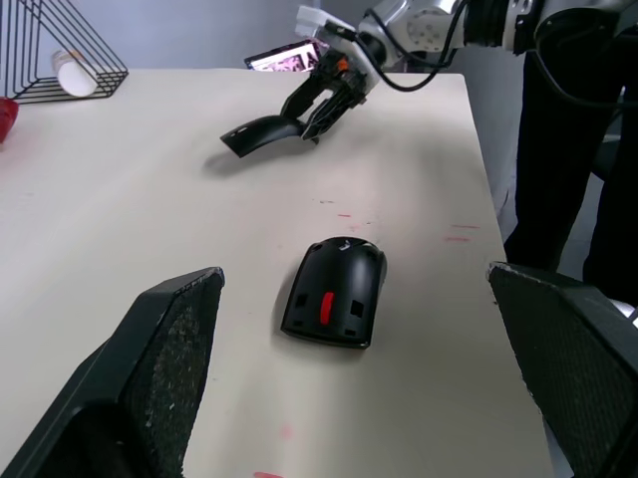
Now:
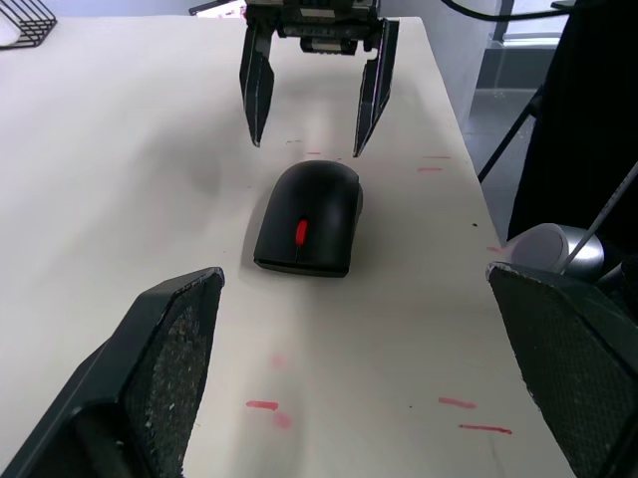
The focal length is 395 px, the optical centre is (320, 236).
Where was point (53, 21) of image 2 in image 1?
[125, 73]
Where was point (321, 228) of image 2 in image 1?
[345, 301]
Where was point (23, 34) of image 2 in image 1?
[98, 86]
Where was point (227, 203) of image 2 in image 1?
[262, 263]
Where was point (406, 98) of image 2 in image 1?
[441, 160]
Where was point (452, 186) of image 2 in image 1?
[479, 259]
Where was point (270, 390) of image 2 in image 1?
[282, 462]
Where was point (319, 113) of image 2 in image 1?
[355, 173]
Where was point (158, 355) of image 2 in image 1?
on the gripper
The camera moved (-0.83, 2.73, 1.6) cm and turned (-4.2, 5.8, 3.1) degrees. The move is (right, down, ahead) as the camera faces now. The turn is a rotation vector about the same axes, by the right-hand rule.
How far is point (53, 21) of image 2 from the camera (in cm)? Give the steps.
Same point in image 1: (125, 73)
Lens distortion: small
With the camera's turn undone = (125, 73) rotated by (4.2, -5.8, -3.1) degrees = (54, 40)
Shift in y = 40 - 21 = 19 px
Pixels from centre = 40 - 236 = -196 px
Depth = (focal length * move down - pixels from centre * move ahead) / shift = (395 * 2.73 - (-196) * 1.6) / 19 = (1078.35 - (-313.6)) / 19 = 1391.95 / 19 = 73.3 cm
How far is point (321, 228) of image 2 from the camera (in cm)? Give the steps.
Same point in image 1: (345, 301)
Lens distortion: small
With the camera's turn undone = (345, 301) rotated by (4.2, -5.8, -3.1) degrees = (308, 271)
Shift in y = 271 - 228 = 43 px
Pixels from centre = 271 - 236 = 35 px
Depth = (focal length * move down - pixels from centre * move ahead) / shift = (395 * 2.73 - 35 * 1.6) / 43 = (1078.35 - 56) / 43 = 1022.35 / 43 = 23.8 cm
